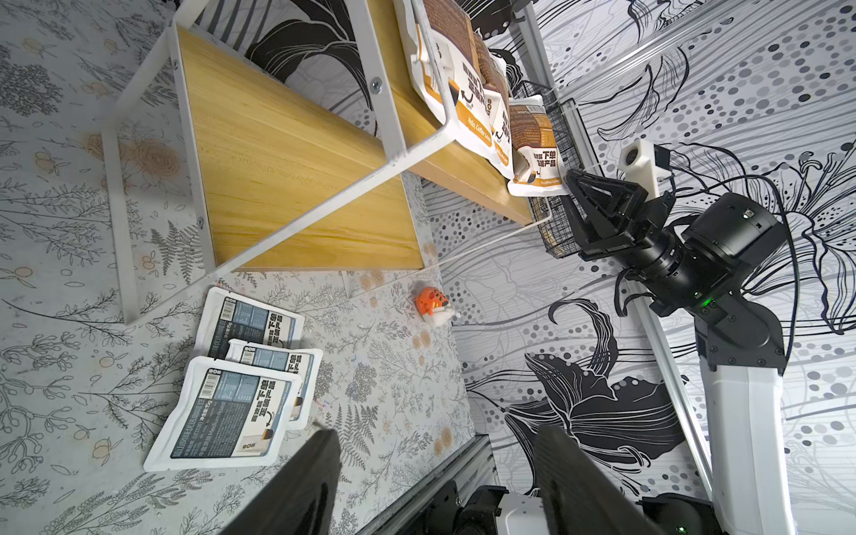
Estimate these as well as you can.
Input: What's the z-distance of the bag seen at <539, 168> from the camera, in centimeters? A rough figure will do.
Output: 33 cm
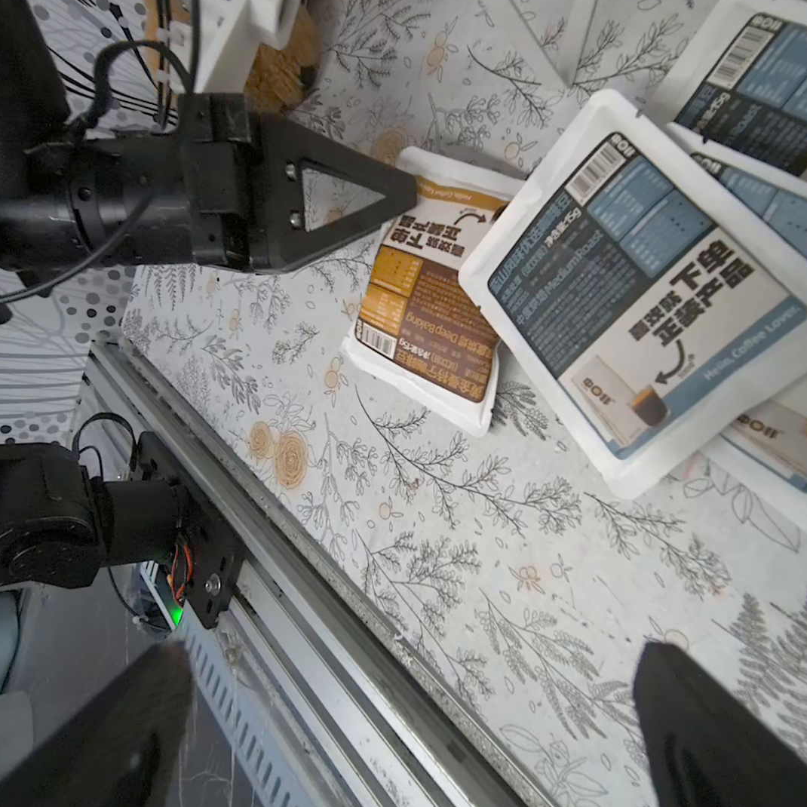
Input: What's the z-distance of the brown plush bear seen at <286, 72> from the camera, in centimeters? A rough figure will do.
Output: 38 cm
